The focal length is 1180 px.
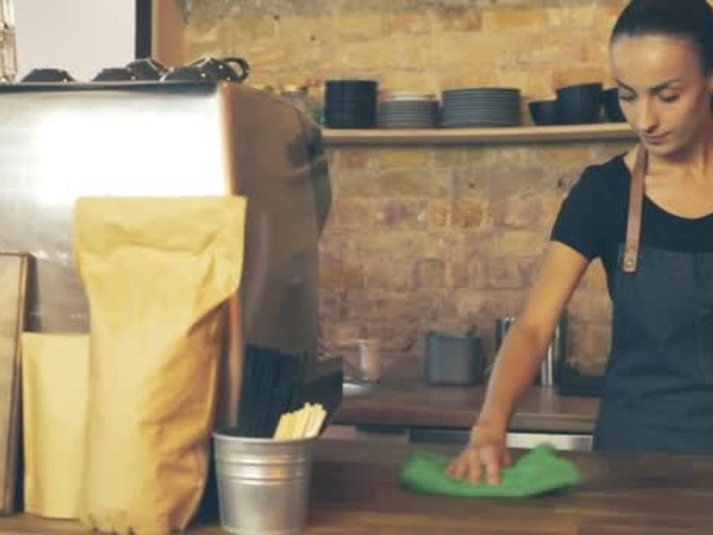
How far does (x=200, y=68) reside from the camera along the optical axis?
1255mm

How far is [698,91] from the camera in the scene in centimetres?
186

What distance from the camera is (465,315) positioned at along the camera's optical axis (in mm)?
3610

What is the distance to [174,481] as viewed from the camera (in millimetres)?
1018

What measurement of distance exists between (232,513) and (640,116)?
42.5 inches

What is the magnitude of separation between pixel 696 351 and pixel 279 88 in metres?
1.93

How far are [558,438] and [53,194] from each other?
73.3 inches

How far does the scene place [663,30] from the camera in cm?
183

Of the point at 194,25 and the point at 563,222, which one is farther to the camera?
the point at 194,25

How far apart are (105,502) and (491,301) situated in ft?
8.73

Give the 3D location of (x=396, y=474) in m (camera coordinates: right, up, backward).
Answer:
(0.04, -0.23, -1.32)

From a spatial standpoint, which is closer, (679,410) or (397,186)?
(679,410)

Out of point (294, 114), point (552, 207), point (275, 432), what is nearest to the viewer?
point (275, 432)

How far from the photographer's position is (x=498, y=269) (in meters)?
3.59

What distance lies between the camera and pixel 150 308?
101 cm

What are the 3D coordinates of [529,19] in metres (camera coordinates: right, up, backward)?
(0.52, 0.74, -3.55)

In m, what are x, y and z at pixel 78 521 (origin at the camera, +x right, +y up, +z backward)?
(-0.26, -0.23, -1.09)

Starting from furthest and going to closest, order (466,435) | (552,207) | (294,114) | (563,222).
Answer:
(552,207) → (466,435) → (563,222) → (294,114)

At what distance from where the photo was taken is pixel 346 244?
3.68 meters

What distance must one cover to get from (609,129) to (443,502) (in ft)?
7.45

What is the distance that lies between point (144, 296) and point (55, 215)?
224mm

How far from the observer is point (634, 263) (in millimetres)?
2102

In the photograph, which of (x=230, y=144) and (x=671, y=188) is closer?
(x=230, y=144)
